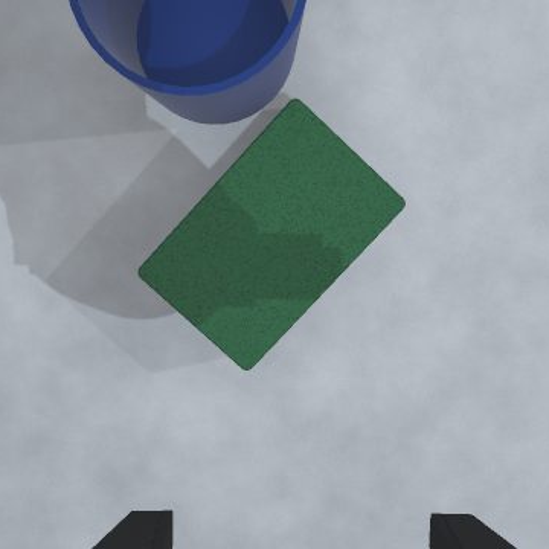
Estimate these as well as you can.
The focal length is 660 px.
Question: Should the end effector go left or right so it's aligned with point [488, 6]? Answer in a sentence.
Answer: I'm going with right.

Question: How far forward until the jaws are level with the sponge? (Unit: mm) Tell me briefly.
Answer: 185 mm in the pointing direction.

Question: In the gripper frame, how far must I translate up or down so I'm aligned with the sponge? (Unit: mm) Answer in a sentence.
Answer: Moving 46 mm up aligns it.

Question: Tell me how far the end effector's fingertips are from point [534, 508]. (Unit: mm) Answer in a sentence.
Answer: It's 285 mm.

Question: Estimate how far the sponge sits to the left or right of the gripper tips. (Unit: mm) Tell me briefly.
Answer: About 2 mm to the left.

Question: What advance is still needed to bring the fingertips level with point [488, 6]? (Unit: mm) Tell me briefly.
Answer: 220 mm ahead.

